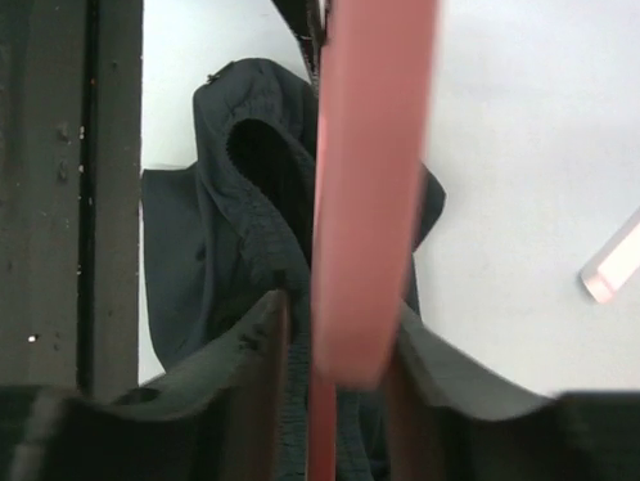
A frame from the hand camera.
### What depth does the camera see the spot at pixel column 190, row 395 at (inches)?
Approximately 3.0 inches.

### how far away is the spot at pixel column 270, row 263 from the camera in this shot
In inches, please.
Maybe 14.5 inches.

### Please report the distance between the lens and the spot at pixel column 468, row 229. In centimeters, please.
About 45.0 centimeters from the camera.

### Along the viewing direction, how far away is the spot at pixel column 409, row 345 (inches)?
I'd say 4.0 inches.

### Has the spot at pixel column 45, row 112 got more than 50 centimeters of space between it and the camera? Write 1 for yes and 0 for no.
0

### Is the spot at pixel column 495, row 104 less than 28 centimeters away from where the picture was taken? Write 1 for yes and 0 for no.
0

